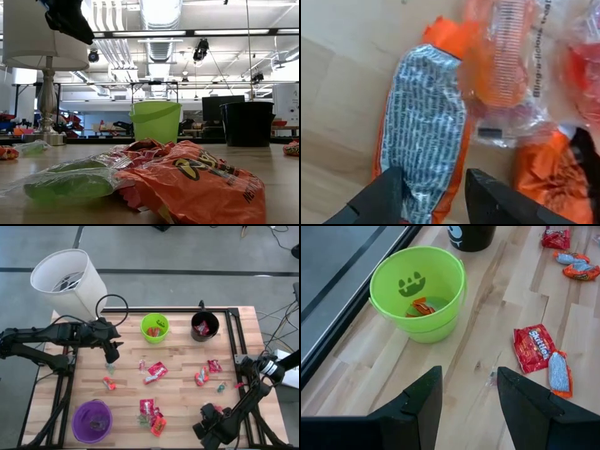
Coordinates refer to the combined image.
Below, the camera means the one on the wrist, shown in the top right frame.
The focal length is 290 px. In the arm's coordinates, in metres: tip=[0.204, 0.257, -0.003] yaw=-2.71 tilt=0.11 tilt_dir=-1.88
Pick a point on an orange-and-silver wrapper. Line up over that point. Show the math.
Orange-and-silver wrapper: pixel (422, 141)
Going straight down, the gripper lands at: (440, 184)
Gap right in the picture ≈ -0.008 m
Gap up in the picture ≈ 0.020 m
Picture right, in the arm's axes = (cos(yaw), sin(yaw)) = (cos(-2.71), sin(-2.71)) = (-0.908, -0.418)
Picture up, in the arm's axes = (-sin(yaw), cos(yaw)) = (0.418, -0.908)
Move = gap right × picture right + gap up × picture up = -0.008 × (-0.908, -0.418) + 0.020 × (0.418, -0.908) = (0.016, -0.015) m
Target = tip + move = (0.204, 0.257) + (0.016, -0.015) = (0.220, 0.242) m
Length of the move = √(0.016² + (-0.015)²) = 0.022 m
Lined up before the move (within 0.02 m)? 0.022 ≥ 0.02, so no
